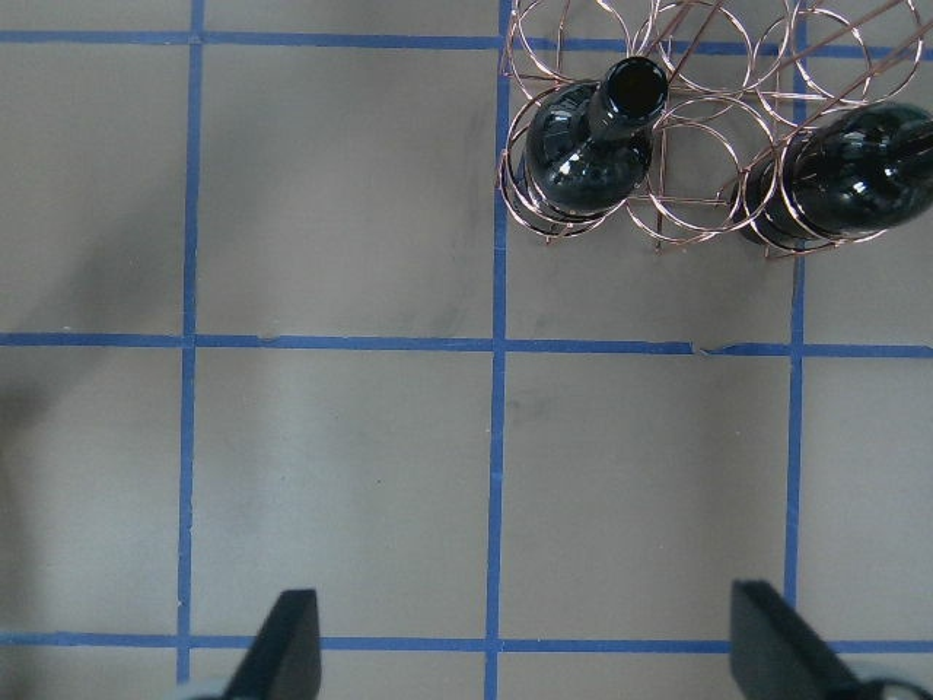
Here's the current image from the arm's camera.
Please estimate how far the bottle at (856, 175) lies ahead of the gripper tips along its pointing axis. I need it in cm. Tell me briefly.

I'd say 22.4 cm.

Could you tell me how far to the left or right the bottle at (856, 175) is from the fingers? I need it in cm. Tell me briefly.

Close to 20.1 cm to the right.

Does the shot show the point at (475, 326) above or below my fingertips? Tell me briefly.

The point at (475, 326) appears above the fingertips in the shot.

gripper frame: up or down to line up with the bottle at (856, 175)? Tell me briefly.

You'd move up.

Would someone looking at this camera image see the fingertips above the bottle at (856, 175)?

No.

